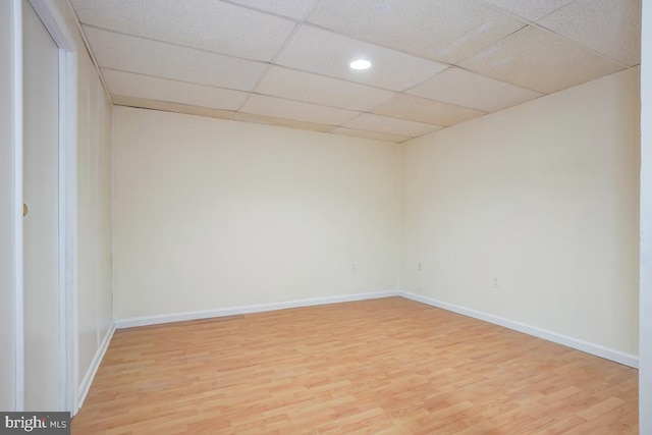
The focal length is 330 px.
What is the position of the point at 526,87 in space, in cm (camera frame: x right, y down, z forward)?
(191, -124, 317)

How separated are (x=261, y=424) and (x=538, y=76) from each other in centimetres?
350

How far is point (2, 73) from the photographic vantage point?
1.20m

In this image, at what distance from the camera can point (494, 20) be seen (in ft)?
6.95

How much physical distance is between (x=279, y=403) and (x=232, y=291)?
7.48 feet

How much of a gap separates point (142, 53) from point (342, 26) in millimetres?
1579

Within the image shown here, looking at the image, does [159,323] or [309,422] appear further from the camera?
[159,323]

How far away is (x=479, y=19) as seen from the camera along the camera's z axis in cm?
211

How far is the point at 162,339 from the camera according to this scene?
341cm

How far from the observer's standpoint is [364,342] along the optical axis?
11.1 feet

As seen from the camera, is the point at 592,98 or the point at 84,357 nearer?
the point at 84,357

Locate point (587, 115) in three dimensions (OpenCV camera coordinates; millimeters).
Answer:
(2433, -949, 3094)

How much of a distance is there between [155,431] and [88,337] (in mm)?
995

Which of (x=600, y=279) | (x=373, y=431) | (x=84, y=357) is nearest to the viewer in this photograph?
(x=373, y=431)

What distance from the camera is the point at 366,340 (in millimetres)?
3430

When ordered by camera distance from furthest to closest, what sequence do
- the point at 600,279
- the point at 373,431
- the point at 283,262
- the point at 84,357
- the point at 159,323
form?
the point at 283,262, the point at 159,323, the point at 600,279, the point at 84,357, the point at 373,431

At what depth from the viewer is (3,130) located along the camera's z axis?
47.2 inches

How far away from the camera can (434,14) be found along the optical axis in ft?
6.75

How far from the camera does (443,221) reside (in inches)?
185

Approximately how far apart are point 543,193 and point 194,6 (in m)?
3.54

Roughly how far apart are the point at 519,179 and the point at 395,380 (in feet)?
8.46

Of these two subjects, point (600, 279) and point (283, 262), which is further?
point (283, 262)

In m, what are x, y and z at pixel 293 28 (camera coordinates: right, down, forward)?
(-0.21, -1.27, 2.22)
